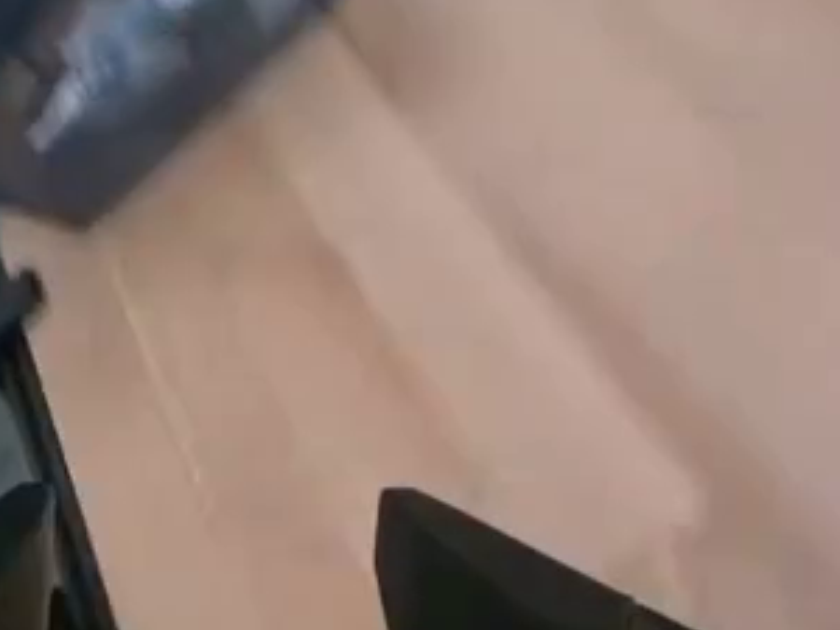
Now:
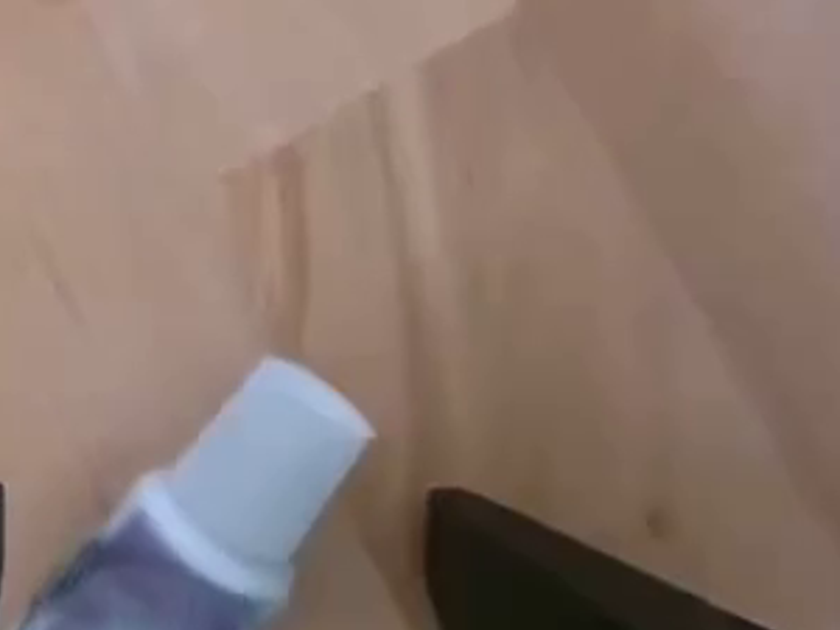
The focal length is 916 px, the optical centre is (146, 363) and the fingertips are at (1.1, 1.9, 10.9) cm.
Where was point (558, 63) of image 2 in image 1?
[733, 544]
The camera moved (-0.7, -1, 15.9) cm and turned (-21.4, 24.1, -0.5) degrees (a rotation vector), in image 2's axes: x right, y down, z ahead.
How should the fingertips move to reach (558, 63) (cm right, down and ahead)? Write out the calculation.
In image 1: (733, 544)
Lens distortion: small
Corrected for the turn = (733, 544) rotated by (21.4, -24.1, 0.5) degrees = (280, 195)
Shift in x = 280 − 558 = -278 px
Pixels from centre = 280 − 146 = 134 px
Depth = (focal length × move right − pixels from centre × move ahead) / shift = (916 × (-0.7) − 134 × 15.9) / (-278) = (-641.2 − 2130.6) / (-278) = -2771.8 / (-278) = 10.0 cm
Right of the camera = (x − centre x) × depth / focal length = (558 − 146) × 10.0 / 916 = 4.5 cm
Down from the camera = (y − centre y) × depth / focal length = (63 − 363) × 10.0 / 916 = -3.3 cm
From the fingertips = (right, down, depth) − fingertips = (4.5, -3.3, 10.0) − (1.1, 1.9, 10.9) = (3.4, -5.2, -0.9) cm
Would closing now pinch that exact spot? no
